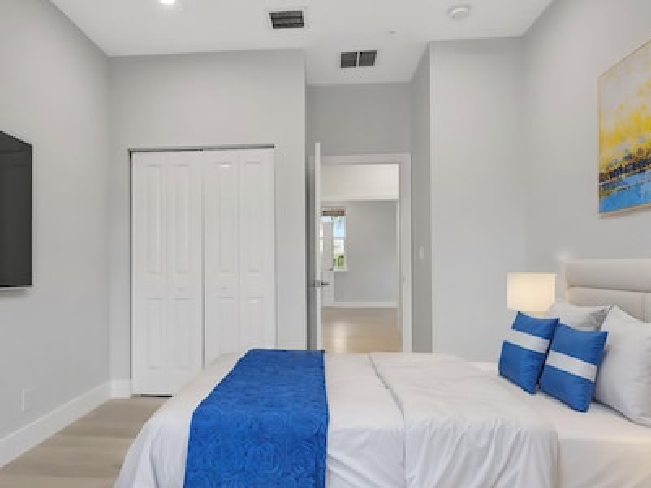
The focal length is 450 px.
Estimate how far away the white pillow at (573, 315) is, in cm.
227.3
